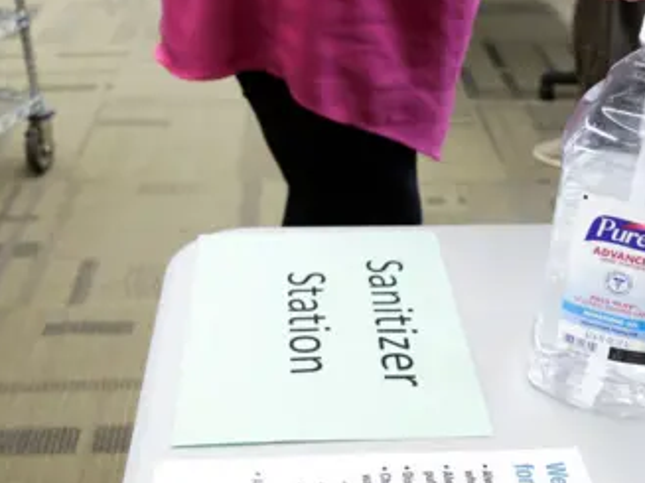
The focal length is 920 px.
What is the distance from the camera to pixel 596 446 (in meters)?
0.58

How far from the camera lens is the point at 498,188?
239 cm

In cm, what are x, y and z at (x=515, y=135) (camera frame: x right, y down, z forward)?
(57, -32, 269)

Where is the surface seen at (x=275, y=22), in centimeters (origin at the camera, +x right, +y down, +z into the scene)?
(-5, -22, 94)

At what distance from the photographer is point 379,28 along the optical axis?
0.92 metres

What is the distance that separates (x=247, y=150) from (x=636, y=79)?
6.44ft

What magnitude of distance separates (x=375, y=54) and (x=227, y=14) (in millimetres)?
159

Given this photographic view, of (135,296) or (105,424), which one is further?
(135,296)

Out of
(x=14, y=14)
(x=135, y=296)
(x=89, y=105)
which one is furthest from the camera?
(x=89, y=105)

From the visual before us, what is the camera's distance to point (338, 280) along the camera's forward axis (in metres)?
0.75

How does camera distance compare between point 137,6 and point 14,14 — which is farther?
point 137,6

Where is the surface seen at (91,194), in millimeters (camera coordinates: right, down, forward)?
(-581, -120, 2398)

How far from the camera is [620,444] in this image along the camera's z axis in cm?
59

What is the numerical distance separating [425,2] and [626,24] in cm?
136

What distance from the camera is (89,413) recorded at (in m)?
1.68

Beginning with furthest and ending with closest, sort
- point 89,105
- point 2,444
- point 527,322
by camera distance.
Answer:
1. point 89,105
2. point 2,444
3. point 527,322

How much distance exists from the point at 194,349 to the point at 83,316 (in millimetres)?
1319

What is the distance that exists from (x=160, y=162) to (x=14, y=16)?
20.1 inches

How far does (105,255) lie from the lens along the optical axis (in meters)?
2.13

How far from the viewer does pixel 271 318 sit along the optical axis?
27.9 inches

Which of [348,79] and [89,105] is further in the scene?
[89,105]

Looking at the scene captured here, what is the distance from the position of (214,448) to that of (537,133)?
229cm

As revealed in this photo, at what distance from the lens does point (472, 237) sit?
82 cm
